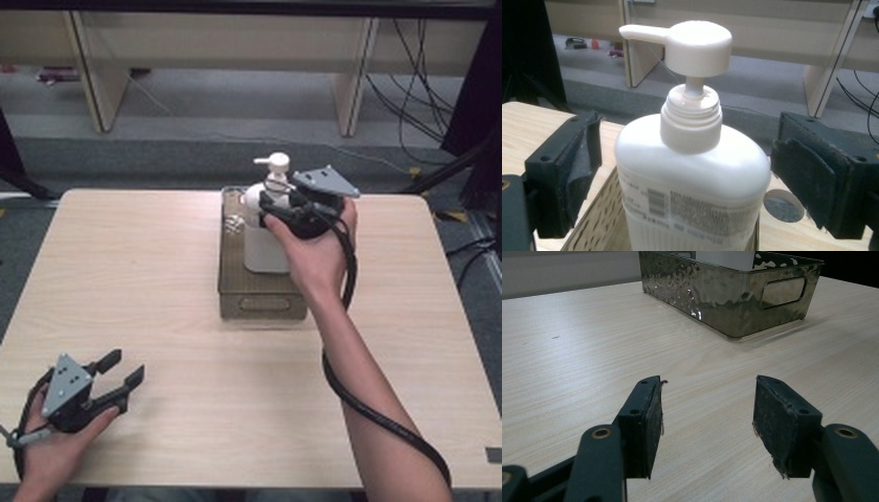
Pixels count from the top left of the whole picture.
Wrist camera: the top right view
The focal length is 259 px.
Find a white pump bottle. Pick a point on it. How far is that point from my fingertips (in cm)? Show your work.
Where the fingertips would meet: at (684, 124), depth ≈ 11.2 cm
White pump bottle: at (692, 175), depth ≈ 14.1 cm
Ahead = object depth − fingertip depth = 14.1 − 11.2 = 2.9 cm
Right of the fingertips ≈ 0.7 cm
Down from the fingertips ≈ 3.0 cm
Distance = √(ahead² + right² + down²) = √(2.9² + 0.7² + 3.0²) = 4.2 cm
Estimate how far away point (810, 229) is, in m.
0.300
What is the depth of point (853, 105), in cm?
157.2
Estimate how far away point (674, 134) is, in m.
0.141
